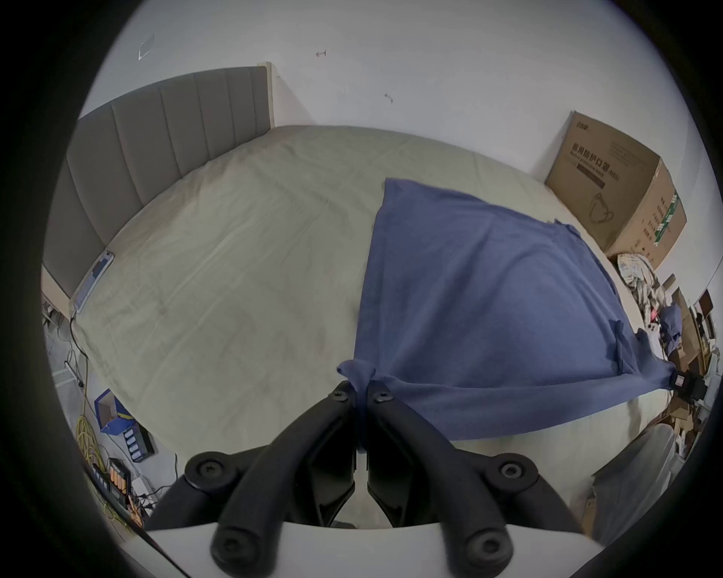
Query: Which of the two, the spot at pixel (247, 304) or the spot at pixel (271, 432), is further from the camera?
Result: the spot at pixel (247, 304)
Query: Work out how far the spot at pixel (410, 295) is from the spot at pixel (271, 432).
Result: 19.0 cm
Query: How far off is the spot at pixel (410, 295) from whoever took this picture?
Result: 23.1 cm
